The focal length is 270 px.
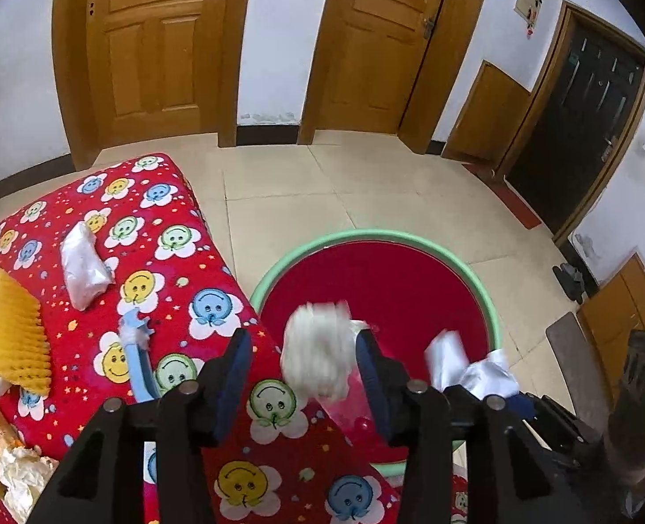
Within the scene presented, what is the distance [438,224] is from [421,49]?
1.281 m

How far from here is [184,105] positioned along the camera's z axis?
3.987 feet

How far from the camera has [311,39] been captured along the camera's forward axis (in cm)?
99.7

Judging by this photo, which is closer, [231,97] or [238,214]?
[238,214]

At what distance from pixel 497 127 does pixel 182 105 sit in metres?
2.305

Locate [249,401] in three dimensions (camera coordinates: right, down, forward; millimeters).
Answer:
(-40, 79, 135)

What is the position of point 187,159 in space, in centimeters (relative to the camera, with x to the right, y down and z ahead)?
(-68.8, -53.1, 120.7)

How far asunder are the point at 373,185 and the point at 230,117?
83.6 cm

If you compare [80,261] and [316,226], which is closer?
[80,261]

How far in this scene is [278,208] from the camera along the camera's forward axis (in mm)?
1109

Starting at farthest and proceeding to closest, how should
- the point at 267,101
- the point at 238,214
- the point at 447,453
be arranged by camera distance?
the point at 267,101 → the point at 238,214 → the point at 447,453

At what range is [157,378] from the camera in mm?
128

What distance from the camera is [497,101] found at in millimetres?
1497

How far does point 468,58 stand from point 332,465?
2.050 meters

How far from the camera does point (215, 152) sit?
128.9 cm

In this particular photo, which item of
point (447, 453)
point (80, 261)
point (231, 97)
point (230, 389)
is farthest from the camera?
point (231, 97)

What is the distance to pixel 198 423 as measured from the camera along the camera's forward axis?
0.061 meters

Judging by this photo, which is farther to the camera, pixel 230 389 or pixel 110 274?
pixel 110 274

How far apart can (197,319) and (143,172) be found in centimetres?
20.3

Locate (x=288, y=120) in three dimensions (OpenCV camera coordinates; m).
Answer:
(-0.178, -0.782, 1.352)

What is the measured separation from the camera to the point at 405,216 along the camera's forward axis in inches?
49.67

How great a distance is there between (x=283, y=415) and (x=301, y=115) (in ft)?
4.973

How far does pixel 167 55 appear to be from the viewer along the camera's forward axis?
3.086 feet
